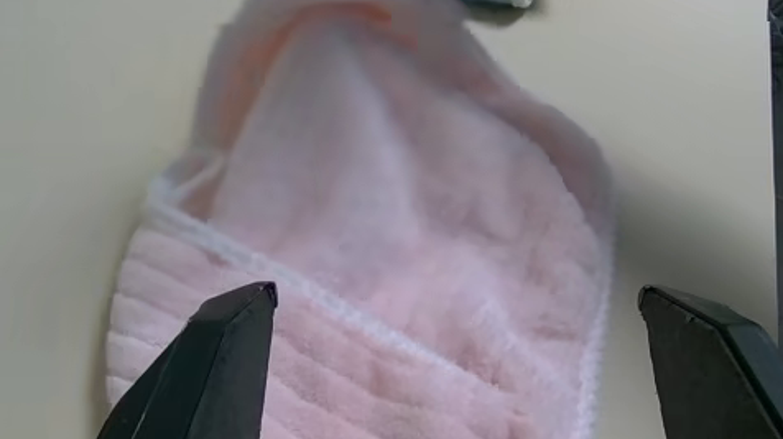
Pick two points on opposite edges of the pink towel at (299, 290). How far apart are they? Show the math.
Actual span ≈ 20.5 cm
Edges: (115, 299), (609, 277)
Span in the image = sqrt((609 - 115)^2 + (299 - 277)^2) = 494 px
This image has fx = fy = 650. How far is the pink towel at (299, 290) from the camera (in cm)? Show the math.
Depth = focal length * actual span / span in the image = 650 * 20.5 / 494 = 27.0 cm
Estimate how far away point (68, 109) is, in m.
0.339
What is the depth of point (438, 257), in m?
0.273
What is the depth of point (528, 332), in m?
0.258
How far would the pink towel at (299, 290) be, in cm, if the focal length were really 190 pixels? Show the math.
Depth = focal length * actual span / span in the image = 190 * 20.5 / 494 = 7.9 cm
